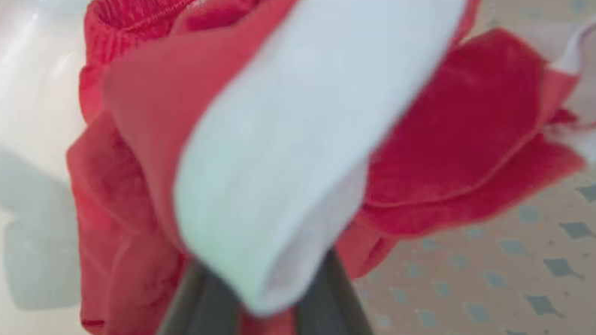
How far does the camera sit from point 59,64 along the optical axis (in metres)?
0.148

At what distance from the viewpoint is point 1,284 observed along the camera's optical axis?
152 millimetres

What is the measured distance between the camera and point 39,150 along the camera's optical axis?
0.496 ft

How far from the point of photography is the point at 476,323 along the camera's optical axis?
0.141 m

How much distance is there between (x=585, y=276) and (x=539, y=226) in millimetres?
21

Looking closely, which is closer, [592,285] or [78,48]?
[592,285]

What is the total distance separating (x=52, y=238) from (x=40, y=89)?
0.069 metres

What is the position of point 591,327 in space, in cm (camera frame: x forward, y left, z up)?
(11.6, -8.6, -4.7)

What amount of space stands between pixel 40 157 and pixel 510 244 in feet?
0.637

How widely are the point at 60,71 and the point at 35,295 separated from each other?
0.105m

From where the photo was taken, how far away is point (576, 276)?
4.91 inches

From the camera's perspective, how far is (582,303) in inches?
4.75

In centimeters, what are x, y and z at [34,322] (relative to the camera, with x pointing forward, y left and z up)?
(15.9, 12.2, -7.3)

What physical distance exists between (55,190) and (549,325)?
0.197 metres

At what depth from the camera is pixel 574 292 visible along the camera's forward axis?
12.3 centimetres

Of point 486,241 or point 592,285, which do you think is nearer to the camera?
point 592,285

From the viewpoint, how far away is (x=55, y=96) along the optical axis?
0.494 feet

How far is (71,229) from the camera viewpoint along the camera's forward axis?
162mm

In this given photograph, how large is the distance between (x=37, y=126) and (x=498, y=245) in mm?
195

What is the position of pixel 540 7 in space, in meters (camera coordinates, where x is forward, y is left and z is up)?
(0.143, -0.091, 0.060)

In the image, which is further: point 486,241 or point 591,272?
point 486,241
